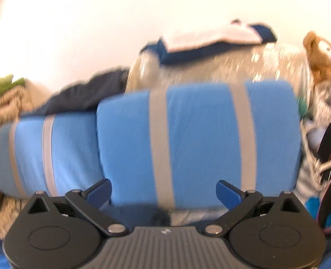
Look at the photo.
What depth does the camera see the pale wall seen at 76,34 at? (Unit: cm) Roughly is fine.
Roughly 66 cm
What depth does the camera see the dark navy hump seen at 139,215 at? (Unit: cm) Roughly is fine.
Roughly 37 cm
What depth does the camera see point 143,243 at? (Unit: cm) Roughly is fine.
Roughly 5 cm
What depth does the camera see point 224,104 at? (Unit: cm) Roughly is fine.
Roughly 39 cm
What depth does the camera see point 81,164 at? (Unit: cm) Roughly is fine.
Roughly 46 cm
